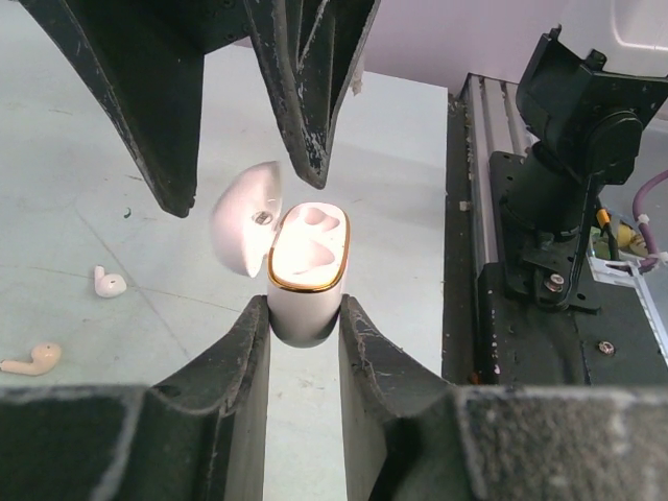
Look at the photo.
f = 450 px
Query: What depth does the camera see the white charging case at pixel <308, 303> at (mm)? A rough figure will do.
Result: 122 millimetres
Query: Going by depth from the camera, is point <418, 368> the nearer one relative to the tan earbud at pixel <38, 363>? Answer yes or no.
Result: yes
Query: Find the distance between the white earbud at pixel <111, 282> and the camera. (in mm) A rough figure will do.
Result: 291 millimetres
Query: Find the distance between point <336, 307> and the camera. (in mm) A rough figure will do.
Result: 130 millimetres
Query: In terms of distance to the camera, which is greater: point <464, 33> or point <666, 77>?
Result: point <464, 33>
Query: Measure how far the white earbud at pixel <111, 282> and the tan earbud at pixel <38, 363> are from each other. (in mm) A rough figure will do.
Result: 67 millimetres
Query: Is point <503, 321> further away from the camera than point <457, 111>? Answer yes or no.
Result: no
